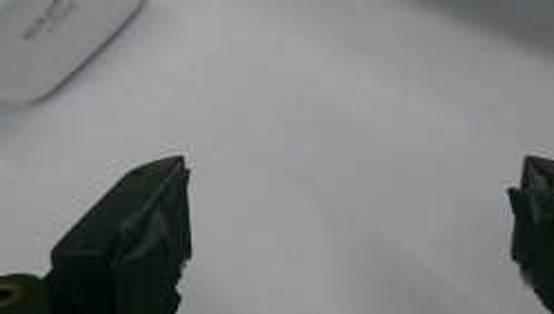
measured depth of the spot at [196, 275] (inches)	7.6
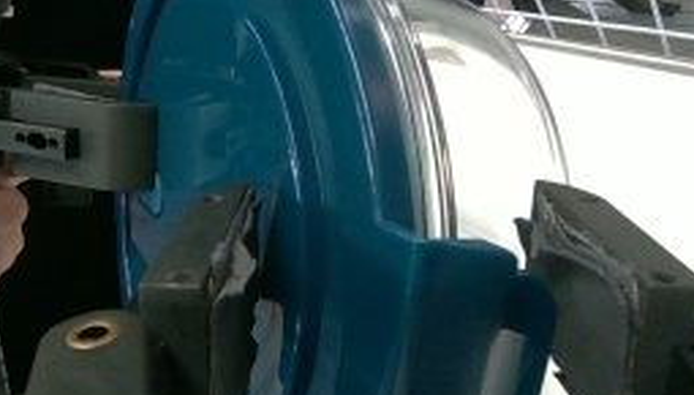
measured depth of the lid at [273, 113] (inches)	3.9
